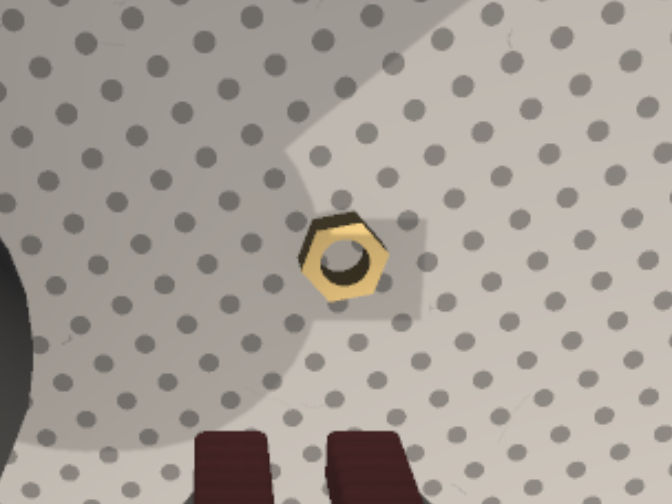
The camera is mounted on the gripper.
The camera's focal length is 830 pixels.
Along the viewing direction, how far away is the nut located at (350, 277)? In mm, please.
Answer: 144
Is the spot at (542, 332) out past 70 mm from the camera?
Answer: Yes.
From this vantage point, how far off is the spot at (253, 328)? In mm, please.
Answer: 149
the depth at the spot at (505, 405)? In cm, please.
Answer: 16.1
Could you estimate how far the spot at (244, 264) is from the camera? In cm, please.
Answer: 14.4
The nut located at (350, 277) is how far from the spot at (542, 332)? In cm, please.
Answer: 3.8
